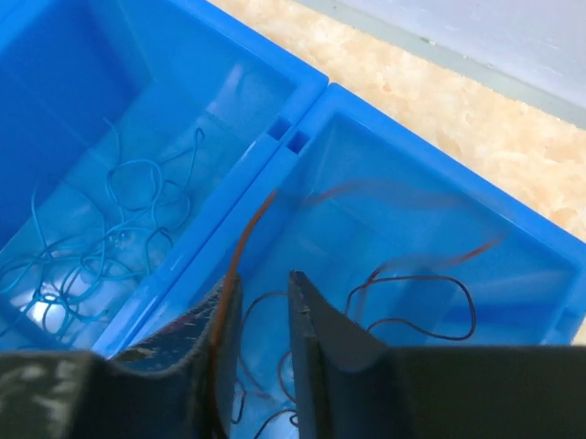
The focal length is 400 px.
Input: Gripper fixed: must the thin blue coil near (x=78, y=253) move left to align with it?
(A) Yes (B) No
Output: B
Input: I need the blue bin near (x=89, y=130) lined up with the gripper without moving the gripper. Should I move it left or right, as it appears in the image?
(A) right (B) left
Output: A
Input: In the picture, does the path from the thin blue coil near (x=78, y=253) to the blue bin near (x=89, y=130) go down or up?
(A) up (B) down
Output: A
